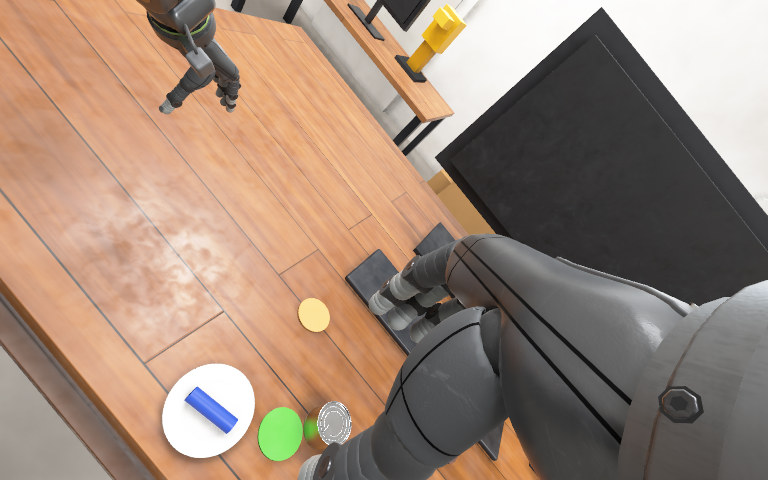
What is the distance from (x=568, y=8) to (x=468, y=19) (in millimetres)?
784

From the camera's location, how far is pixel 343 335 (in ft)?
2.419

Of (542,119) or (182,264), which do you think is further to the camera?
(542,119)

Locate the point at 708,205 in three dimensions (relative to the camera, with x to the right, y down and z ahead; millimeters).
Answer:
(757, -80, 768)

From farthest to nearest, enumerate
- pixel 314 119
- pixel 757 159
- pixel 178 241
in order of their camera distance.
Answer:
1. pixel 757 159
2. pixel 314 119
3. pixel 178 241

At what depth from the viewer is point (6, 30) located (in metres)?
0.603

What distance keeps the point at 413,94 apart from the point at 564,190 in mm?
1740

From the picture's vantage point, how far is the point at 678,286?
85.6 centimetres

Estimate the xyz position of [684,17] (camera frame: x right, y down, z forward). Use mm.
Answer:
(2121, -1570, 2322)

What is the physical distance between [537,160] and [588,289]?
0.941 m

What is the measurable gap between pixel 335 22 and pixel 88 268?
3.660 metres

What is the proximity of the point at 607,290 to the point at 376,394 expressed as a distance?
73.2 centimetres

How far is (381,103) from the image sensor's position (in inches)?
136.72

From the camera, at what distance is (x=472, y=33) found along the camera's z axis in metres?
2.934

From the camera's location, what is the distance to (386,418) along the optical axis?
0.276ft

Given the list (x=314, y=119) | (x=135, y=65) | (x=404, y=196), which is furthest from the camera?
(x=404, y=196)

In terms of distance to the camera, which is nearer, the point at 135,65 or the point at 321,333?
the point at 321,333

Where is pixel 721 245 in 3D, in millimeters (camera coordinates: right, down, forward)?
(805, 13, 785)

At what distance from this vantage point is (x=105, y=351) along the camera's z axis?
46.2 cm

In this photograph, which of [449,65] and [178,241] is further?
[449,65]

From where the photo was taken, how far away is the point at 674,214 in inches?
31.61

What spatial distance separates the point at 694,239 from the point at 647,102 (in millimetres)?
354

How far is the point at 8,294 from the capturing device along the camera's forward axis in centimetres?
44.4
